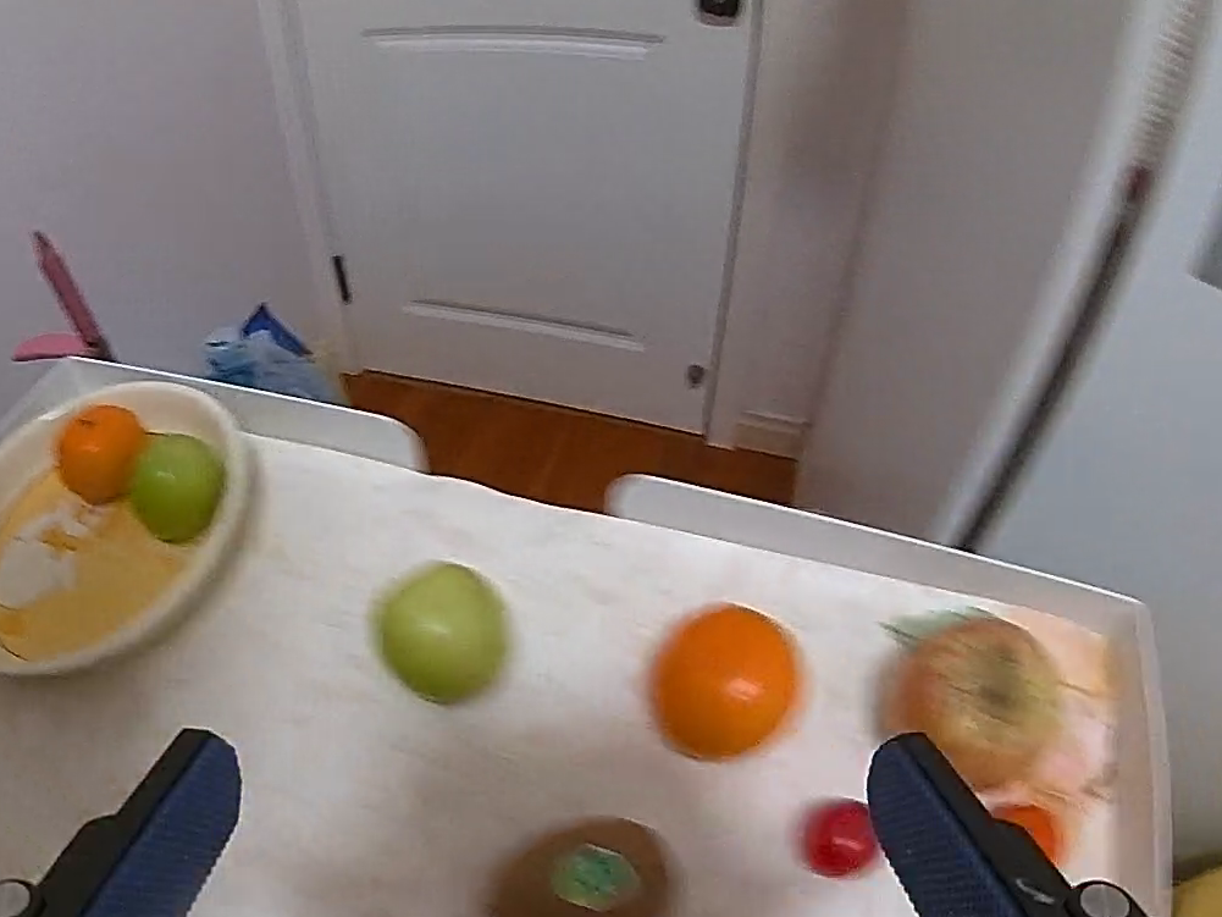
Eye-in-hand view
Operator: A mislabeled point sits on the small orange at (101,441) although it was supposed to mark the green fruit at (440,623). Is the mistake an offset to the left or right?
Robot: Left
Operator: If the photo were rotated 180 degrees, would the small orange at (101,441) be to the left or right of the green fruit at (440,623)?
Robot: Right
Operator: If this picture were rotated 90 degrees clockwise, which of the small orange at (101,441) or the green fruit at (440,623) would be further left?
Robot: The green fruit
